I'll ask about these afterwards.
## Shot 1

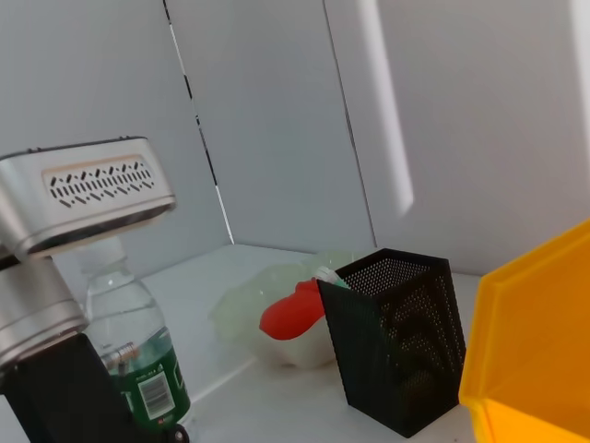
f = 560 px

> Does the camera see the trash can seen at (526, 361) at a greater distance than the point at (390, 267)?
No.
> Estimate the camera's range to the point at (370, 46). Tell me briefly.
Looks like 65.3 centimetres.
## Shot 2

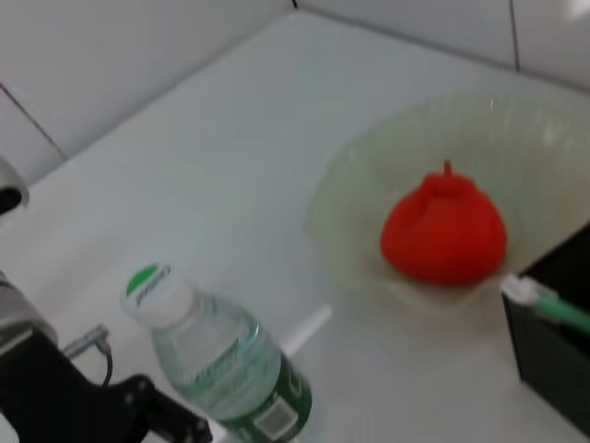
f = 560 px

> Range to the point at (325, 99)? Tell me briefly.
64.1 centimetres or so.
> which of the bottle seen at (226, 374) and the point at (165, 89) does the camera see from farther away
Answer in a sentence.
The point at (165, 89) is the farther one.
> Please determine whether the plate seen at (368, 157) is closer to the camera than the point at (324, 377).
No.
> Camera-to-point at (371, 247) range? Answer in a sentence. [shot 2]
It's 42.5 centimetres away.
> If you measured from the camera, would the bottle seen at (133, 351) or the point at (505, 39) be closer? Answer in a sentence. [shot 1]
The bottle seen at (133, 351) is closer to the camera.
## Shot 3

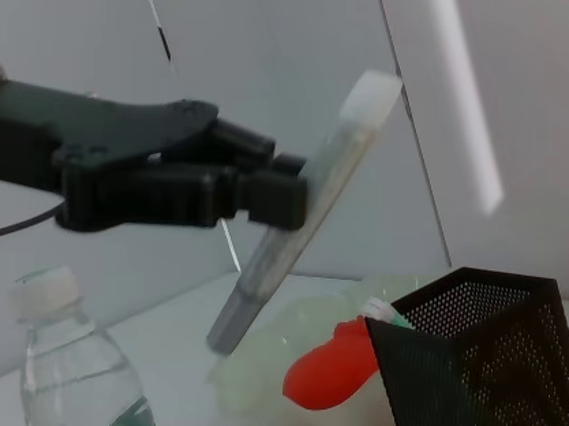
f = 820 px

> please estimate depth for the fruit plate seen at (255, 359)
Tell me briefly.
Looks like 61.6 centimetres.
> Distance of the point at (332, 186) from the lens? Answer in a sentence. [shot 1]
It's roughly 79.5 centimetres from the lens.
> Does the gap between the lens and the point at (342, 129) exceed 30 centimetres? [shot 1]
Yes.
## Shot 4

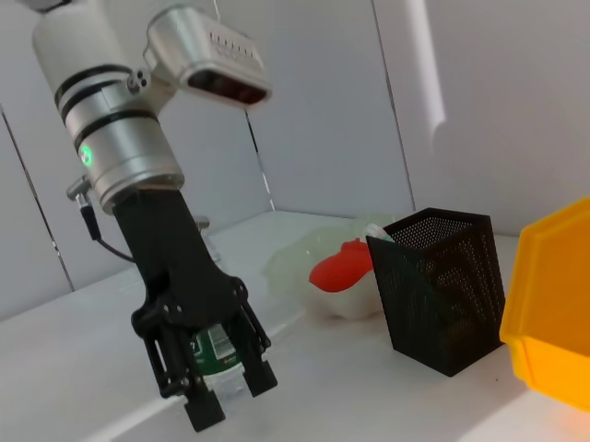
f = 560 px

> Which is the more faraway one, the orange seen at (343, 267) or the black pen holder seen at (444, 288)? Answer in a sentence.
The orange is further away.
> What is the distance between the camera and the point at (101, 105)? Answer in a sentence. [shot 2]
I'd estimate 77.3 centimetres.
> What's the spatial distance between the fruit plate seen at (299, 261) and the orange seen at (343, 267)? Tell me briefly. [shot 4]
Roughly 11.0 centimetres in a straight line.
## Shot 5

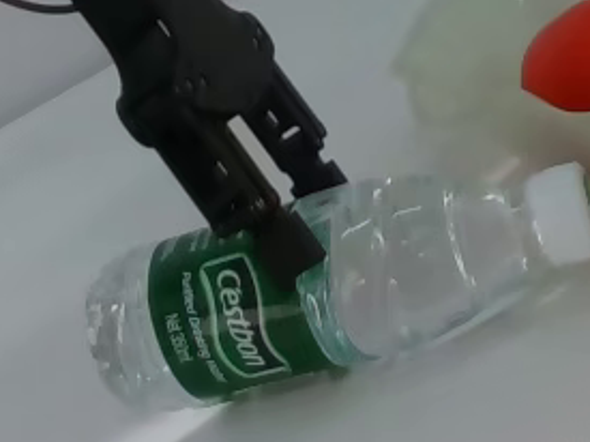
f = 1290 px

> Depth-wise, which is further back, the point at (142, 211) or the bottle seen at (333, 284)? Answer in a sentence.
My answer is the point at (142, 211).
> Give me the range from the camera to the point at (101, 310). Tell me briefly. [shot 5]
Approximately 45.1 centimetres.
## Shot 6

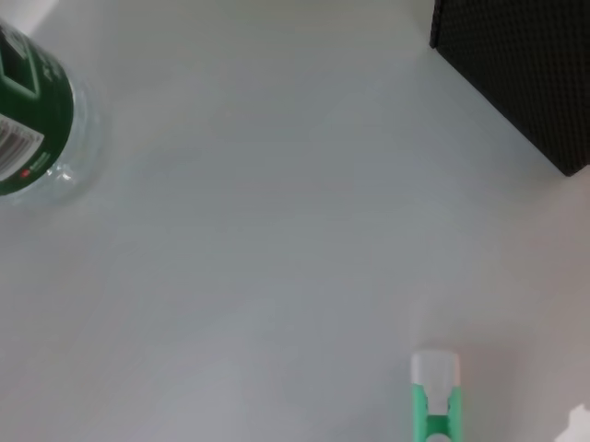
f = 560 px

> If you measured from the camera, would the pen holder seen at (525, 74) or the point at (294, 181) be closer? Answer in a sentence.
The pen holder seen at (525, 74) is in front.
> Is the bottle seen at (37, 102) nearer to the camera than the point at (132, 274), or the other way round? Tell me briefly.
the bottle seen at (37, 102)
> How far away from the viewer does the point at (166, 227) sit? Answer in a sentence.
Its depth is about 21.4 centimetres.
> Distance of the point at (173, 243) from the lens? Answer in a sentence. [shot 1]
The point at (173, 243) sits about 103.3 centimetres away.
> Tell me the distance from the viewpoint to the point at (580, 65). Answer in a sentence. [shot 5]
The depth is 46.6 centimetres.
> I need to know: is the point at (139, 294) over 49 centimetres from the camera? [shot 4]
Yes.
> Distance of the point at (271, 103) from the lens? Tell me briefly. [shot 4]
Somewhere near 100.0 centimetres.
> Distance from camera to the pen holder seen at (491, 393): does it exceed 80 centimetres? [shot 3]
No.
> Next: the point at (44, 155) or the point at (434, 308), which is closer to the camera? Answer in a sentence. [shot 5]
The point at (434, 308) sits closer.
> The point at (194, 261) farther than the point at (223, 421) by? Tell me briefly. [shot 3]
by 44.4 centimetres
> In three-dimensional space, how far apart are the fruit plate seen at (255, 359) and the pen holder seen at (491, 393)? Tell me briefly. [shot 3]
Somewhere around 26.5 centimetres.
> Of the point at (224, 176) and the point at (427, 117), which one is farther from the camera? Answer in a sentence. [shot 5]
It's the point at (427, 117).
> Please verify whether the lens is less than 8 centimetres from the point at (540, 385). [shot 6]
No.
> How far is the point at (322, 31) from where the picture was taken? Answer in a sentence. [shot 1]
I'd say 70.9 centimetres.
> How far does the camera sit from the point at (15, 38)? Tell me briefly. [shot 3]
Depth: 95.2 centimetres.
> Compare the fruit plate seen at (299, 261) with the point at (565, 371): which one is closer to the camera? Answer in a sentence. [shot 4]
The nearer one is the point at (565, 371).
